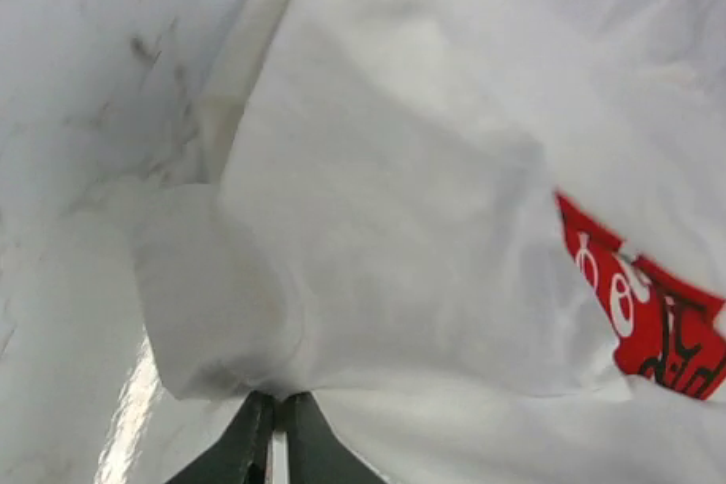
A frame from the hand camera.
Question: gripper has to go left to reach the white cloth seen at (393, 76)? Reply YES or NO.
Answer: NO

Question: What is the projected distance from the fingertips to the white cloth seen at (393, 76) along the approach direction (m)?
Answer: around 0.197 m

